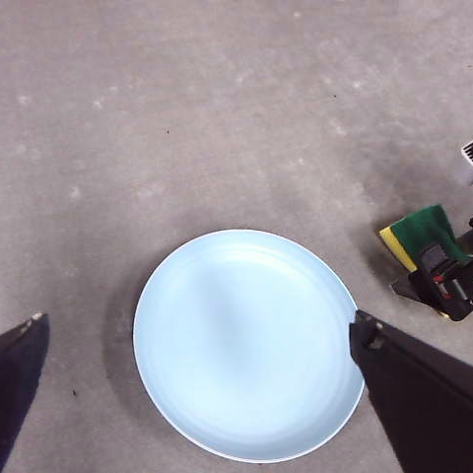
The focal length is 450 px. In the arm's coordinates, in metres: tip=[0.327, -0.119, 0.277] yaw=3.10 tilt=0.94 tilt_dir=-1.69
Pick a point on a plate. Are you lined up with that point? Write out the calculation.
Plate: at (249, 345)
Where the gripper would land if it went straight down: (170, 455)
Error right in the image ≈ 0.068 m
Error up in the image ≈ 0.089 m
Image right, in the arm's axes = (cos(yaw), sin(yaw)) = (cos(3.10), sin(3.10)) = (-0.999, 0.042)
Image up, in the arm's axes = (-sin(yaw), cos(yaw)) = (-0.042, -0.999)
Move = error right × image right + error up × image up = 0.068 × (-0.999, 0.042) + 0.089 × (-0.042, -0.999) = (-0.072, -0.086) m
New position = tip + move = (0.327, -0.119) + (-0.072, -0.086) = (0.255, -0.205) m
Distance to move = √((-0.072)² + (-0.086)²) = 0.112 m
Lined up (within 0.02 m)? 0.112 ≥ 0.02, so no
